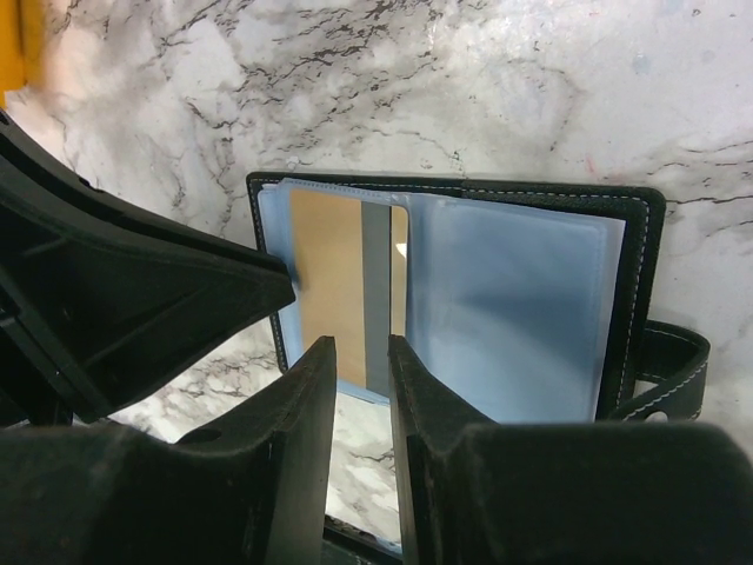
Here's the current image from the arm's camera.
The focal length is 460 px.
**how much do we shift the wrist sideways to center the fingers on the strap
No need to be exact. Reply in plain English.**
Best guess: 9 cm to the right.

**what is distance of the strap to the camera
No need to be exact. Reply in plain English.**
I'd say 14 cm.

